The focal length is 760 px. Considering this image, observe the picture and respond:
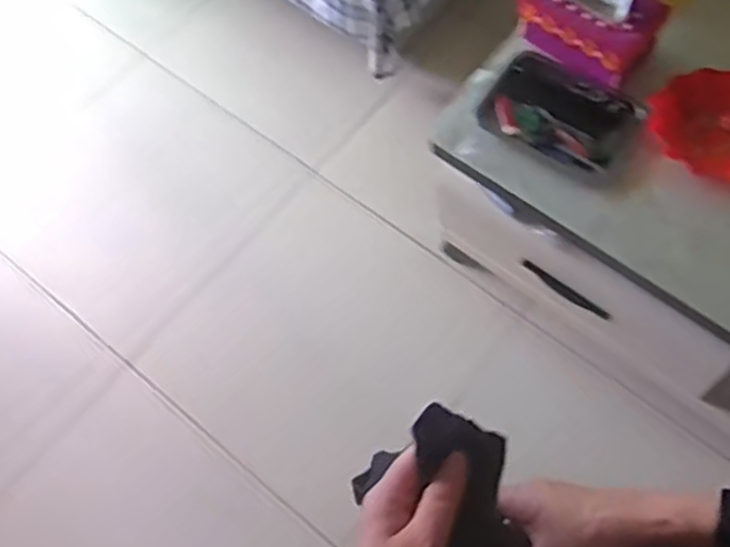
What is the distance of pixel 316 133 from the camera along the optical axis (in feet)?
8.654

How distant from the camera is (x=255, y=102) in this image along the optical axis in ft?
8.636

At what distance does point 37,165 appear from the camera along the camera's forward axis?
2.174m

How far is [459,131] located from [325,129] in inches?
56.27

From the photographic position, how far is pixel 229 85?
2.653m

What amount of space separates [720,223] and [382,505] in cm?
97.5

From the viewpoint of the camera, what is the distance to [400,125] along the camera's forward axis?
2012 millimetres

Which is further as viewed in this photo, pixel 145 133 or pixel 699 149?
pixel 145 133

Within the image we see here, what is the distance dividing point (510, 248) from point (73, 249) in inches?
53.99

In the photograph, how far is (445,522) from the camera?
1.364 ft

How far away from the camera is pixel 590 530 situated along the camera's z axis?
0.482 m

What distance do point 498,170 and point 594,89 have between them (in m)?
0.230

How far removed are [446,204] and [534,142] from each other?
0.896ft

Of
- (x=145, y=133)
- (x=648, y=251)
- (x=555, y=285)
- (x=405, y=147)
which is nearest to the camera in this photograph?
(x=648, y=251)

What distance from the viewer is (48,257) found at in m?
2.196

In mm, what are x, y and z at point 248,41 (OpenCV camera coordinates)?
(-384, -768, 2527)

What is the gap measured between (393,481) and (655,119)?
1030mm

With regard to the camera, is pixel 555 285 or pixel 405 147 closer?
pixel 555 285

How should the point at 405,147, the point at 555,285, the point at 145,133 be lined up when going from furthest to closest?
1. the point at 145,133
2. the point at 405,147
3. the point at 555,285

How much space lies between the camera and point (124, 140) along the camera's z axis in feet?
7.560

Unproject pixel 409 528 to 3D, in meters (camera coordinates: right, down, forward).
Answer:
(0.025, 0.139, 0.413)

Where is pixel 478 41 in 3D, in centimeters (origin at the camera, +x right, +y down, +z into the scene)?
(35.1, -71.4, 230.0)

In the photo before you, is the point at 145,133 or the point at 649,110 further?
the point at 145,133
